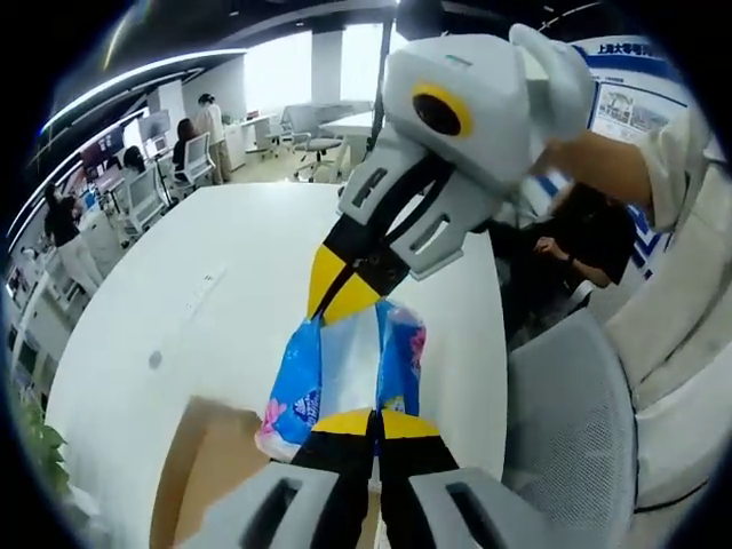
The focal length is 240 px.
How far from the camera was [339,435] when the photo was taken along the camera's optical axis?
82 mm

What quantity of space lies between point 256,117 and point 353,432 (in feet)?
15.981

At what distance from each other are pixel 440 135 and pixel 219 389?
396 mm

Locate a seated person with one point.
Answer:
(583, 240)

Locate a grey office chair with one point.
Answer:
(572,423)

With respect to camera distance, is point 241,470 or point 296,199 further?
point 296,199

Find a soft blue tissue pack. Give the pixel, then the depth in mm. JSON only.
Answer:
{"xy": [343, 366], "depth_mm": 137}

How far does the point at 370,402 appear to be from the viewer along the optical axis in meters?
0.125

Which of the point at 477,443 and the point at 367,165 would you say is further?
the point at 477,443

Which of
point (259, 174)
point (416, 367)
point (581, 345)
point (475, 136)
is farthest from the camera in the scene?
point (259, 174)

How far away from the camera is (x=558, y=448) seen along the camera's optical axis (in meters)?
0.206

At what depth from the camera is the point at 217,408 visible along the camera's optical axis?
22.8 centimetres

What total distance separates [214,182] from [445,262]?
3.536 meters

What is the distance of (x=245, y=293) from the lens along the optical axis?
411 millimetres

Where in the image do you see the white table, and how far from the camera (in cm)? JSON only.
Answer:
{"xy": [206, 297], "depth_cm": 39.9}

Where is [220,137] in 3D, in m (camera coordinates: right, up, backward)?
(-1.953, 1.997, -2.014)

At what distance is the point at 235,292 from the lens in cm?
41.2

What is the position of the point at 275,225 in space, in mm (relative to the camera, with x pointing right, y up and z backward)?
(-261, 185, -557)

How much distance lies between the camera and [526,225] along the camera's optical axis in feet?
3.190

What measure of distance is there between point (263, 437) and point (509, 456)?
0.351 m

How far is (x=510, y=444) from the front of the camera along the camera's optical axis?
0.280 metres
